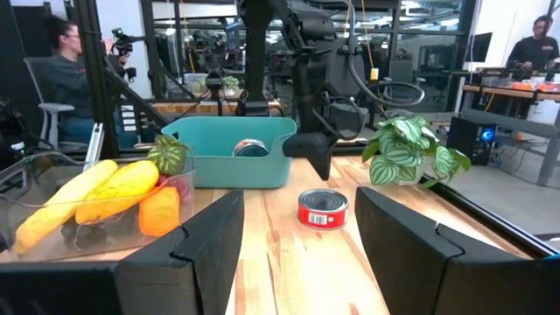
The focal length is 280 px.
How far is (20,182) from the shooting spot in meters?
0.409

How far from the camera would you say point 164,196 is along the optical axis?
404 mm

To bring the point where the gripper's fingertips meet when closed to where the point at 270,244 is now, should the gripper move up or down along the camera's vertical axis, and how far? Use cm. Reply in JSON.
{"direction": "down", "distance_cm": 11.0}

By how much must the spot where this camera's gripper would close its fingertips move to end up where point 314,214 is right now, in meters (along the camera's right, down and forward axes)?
(0.046, 0.074, 0.339)

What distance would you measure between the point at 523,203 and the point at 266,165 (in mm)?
2795

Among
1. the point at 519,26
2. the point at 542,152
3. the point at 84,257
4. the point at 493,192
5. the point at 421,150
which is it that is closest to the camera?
the point at 84,257

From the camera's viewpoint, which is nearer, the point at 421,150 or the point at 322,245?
the point at 322,245

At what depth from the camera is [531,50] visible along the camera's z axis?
130.48 inches

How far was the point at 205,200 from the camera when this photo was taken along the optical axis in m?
0.539

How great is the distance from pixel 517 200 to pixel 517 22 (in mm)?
2625

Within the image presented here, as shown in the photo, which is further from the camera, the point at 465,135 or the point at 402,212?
the point at 465,135

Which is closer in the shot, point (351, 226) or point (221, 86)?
point (351, 226)

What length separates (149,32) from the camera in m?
2.105

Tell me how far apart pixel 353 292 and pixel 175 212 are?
0.264m

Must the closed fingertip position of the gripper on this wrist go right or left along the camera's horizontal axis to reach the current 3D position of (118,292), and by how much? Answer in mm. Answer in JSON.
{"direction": "left", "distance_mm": 30}

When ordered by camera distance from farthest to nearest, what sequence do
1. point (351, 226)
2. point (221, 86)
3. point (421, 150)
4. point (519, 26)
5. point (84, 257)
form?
point (519, 26) → point (221, 86) → point (421, 150) → point (351, 226) → point (84, 257)

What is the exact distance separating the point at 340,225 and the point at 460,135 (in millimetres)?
3493

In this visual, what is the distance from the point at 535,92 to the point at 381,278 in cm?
371.7

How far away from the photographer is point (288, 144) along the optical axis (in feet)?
1.391

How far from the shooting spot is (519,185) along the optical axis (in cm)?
272.7

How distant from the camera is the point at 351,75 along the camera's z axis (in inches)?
15.41

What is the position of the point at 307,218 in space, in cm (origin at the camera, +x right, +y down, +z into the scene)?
(4.6, 10.0, 45.7)

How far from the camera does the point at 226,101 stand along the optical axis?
70.43 inches

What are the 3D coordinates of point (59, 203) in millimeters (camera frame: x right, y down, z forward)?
(-272, 59, 351)

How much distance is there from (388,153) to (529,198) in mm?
2765

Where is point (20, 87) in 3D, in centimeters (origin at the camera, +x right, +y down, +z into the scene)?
(-223.5, -59.5, 245.4)

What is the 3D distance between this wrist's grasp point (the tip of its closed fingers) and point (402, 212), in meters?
0.036
